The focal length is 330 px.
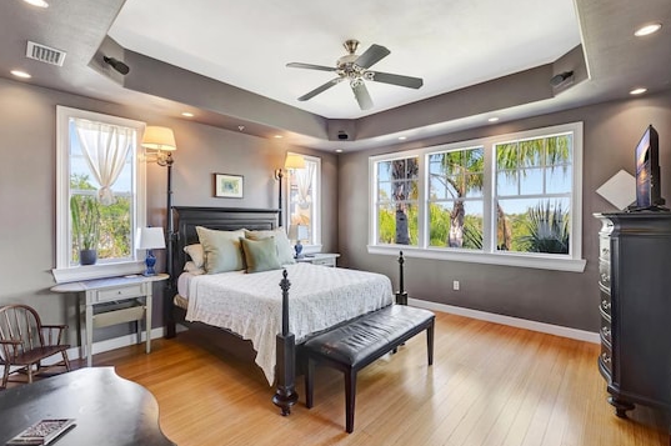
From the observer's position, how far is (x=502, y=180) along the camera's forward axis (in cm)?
425

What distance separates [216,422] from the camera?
230 cm

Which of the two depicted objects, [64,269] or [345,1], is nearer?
[345,1]

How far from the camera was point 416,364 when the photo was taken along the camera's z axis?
3.13 meters

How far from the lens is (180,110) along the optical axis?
381 centimetres

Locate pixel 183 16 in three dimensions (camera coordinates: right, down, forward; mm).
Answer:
(-1173, -1599, 2592)

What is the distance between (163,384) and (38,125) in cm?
264

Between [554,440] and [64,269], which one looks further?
[64,269]

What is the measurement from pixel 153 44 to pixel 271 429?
335cm

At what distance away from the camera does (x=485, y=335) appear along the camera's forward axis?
12.4ft

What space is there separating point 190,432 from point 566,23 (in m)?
4.14

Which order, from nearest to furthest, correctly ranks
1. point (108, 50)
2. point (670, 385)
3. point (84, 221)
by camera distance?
point (670, 385) → point (108, 50) → point (84, 221)

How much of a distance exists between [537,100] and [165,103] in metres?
3.99

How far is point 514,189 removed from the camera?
13.7 ft

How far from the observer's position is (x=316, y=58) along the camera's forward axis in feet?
10.7

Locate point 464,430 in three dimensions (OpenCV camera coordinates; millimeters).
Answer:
(858, 1372, 2152)

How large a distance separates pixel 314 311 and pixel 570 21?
313 centimetres

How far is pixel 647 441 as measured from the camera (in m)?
1.98

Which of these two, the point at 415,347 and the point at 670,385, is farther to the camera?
the point at 415,347

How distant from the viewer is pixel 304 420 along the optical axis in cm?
230

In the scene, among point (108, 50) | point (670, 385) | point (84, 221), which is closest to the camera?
point (670, 385)

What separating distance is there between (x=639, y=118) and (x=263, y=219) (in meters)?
4.54

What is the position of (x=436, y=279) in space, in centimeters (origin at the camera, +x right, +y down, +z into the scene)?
(152, 84, 485)
